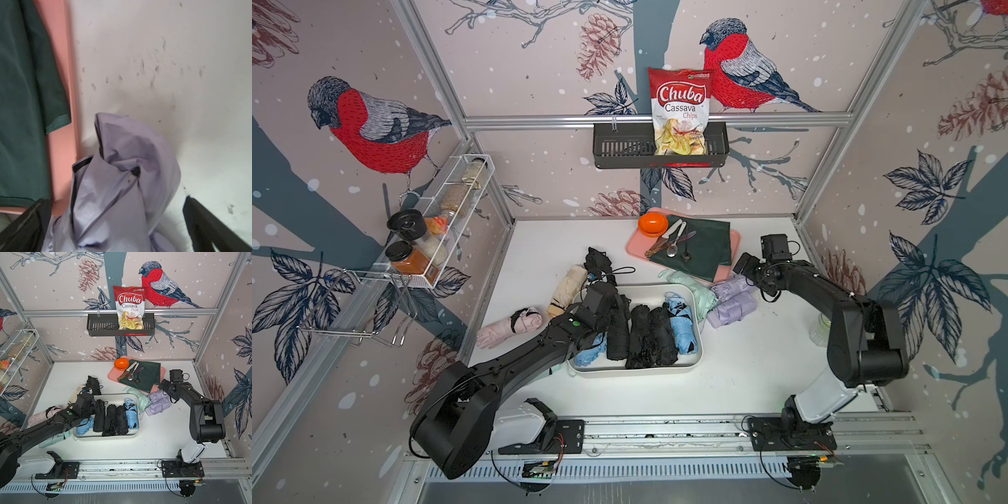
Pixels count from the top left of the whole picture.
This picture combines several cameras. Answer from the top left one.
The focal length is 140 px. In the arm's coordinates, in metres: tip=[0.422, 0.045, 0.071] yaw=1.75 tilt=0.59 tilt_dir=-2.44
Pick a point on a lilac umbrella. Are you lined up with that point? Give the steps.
Lilac umbrella: at (120, 163)
Spot straight below the gripper: (116, 205)
Error right in the image ~ 0.003 m
Error up in the image ~ 0.026 m
Image right, in the arm's axes = (cos(yaw), sin(yaw)) = (cos(1.75), sin(1.75)) = (-0.178, 0.984)
Image up, in the arm's axes = (-sin(yaw), cos(yaw)) = (-0.984, -0.178)
Move = error right * image right + error up * image up = 0.003 * (-0.178, 0.984) + 0.026 * (-0.984, -0.178) = (-0.026, -0.002) m
Goal = tip + move = (0.422, 0.045) + (-0.026, -0.002) = (0.396, 0.043) m
Length of the move = sqrt((-0.026)**2 + (-0.002)**2) = 0.026 m
Lined up (within 0.02 m)? 0.026 >= 0.02, so no
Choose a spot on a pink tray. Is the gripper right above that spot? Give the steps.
Pink tray: at (53, 13)
Spot straight below the gripper: (116, 205)
Error right in the image ~ -0.100 m
Error up in the image ~ 0.185 m
Image right, in the arm's axes = (cos(yaw), sin(yaw)) = (cos(1.75), sin(1.75)) = (-0.178, 0.984)
Image up, in the arm's axes = (-sin(yaw), cos(yaw)) = (-0.984, -0.178)
Move = error right * image right + error up * image up = -0.100 * (-0.178, 0.984) + 0.185 * (-0.984, -0.178) = (-0.164, -0.131) m
Goal = tip + move = (0.422, 0.045) + (-0.164, -0.131) = (0.258, -0.086) m
Length of the move = sqrt((-0.164)**2 + (-0.131)**2) = 0.210 m
Lined up (within 0.02 m)? 0.210 >= 0.02, so no
